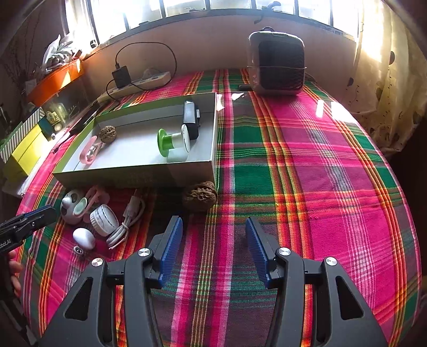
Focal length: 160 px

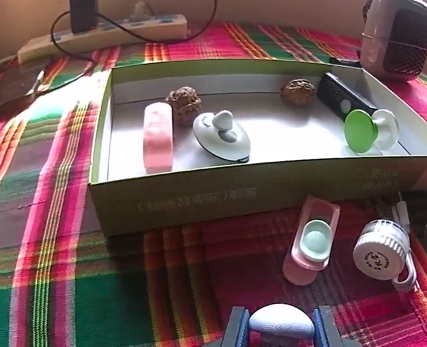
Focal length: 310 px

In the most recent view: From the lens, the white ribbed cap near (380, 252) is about 12.6 cm away.
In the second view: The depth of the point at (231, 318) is 10.2 cm.
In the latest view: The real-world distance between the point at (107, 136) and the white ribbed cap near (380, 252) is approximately 18.1 cm.
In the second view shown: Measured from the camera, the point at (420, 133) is 21.5 cm away.
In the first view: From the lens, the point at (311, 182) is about 14.8 cm away.
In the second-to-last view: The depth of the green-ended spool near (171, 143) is 17.5 cm.
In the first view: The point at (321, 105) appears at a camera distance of 25.8 cm.
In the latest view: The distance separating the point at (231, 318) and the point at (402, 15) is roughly 40.4 cm.
